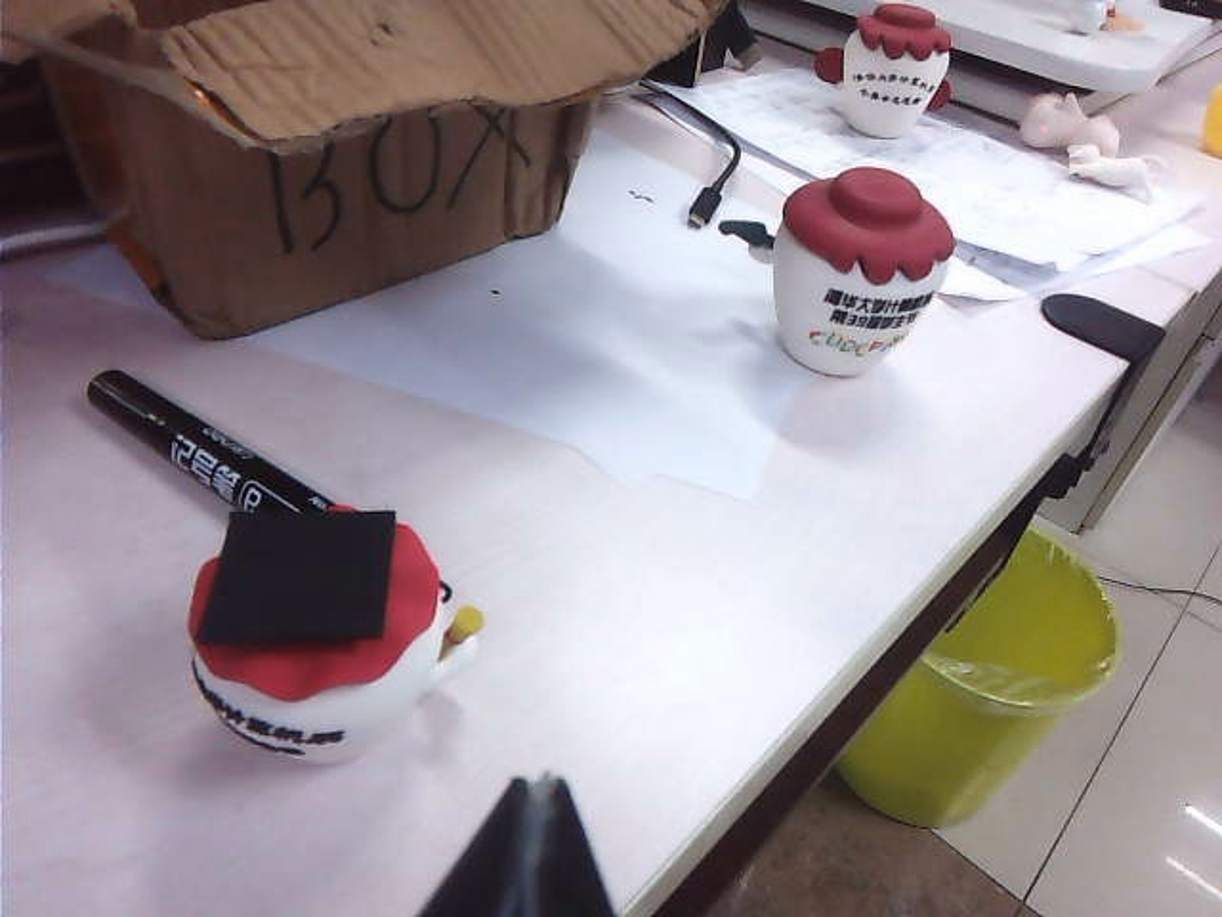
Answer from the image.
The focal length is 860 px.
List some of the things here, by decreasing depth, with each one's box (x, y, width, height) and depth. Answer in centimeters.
yellow-green trash can: [838, 529, 281, 298]; 79.3 cm
small pink figurine: [1020, 94, 101, 63]; 56.6 cm
small pink figurine: [1067, 143, 100, 60]; 54.5 cm
red and white figurine: [815, 4, 136, 134]; 53.4 cm
white paper sheet: [674, 69, 527, 200]; 51.7 cm
black USB cable: [642, 80, 99, 149]; 45.2 cm
white paper sheet: [53, 132, 762, 367]; 36.3 cm
red and white figurine: [773, 166, 182, 210]; 30.5 cm
cardboard box: [17, 0, 701, 338]; 29.5 cm
black marker pen: [86, 371, 248, 141]; 25.5 cm
red and white figurine: [189, 523, 294, 241]; 17.3 cm

